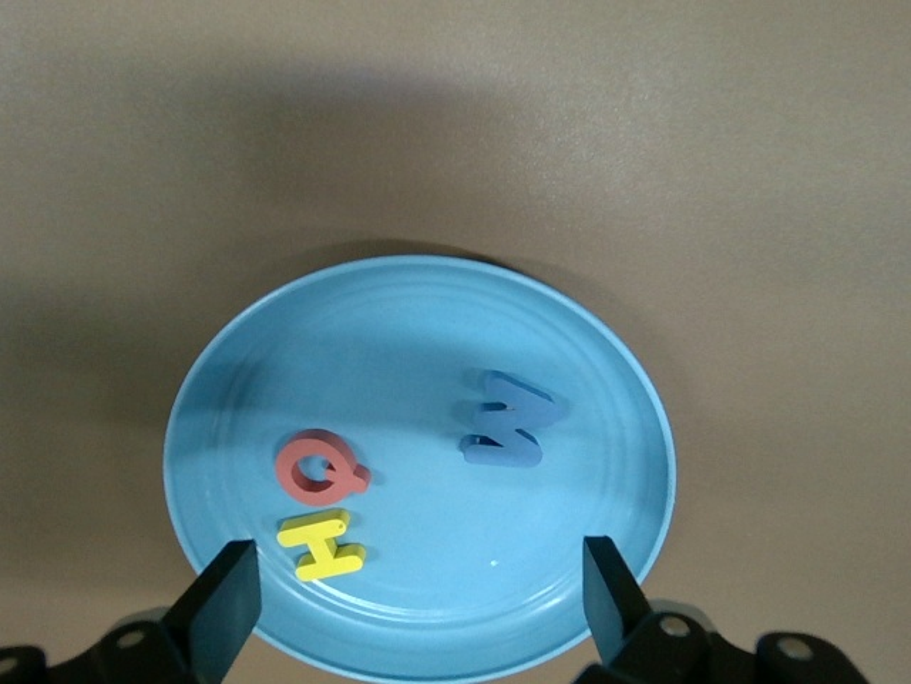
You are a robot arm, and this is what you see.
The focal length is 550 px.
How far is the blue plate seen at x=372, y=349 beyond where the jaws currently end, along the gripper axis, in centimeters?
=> 5.7
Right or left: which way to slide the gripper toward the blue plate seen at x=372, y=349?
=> left
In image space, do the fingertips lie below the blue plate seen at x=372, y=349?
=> yes
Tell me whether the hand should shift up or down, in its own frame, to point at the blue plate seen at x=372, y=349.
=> up
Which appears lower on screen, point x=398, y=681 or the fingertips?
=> point x=398, y=681
